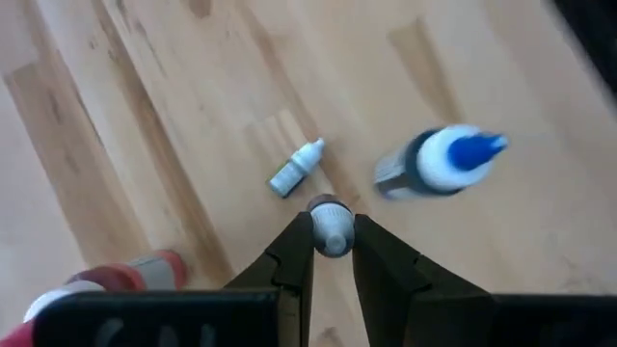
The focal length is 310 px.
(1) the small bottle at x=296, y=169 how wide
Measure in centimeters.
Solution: Around 1.7 cm, I'd say.
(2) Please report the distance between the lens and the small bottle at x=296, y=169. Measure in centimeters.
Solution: The depth is 21.4 cm.
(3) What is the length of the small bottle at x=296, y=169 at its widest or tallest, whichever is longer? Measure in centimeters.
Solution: It's 5.1 cm long.
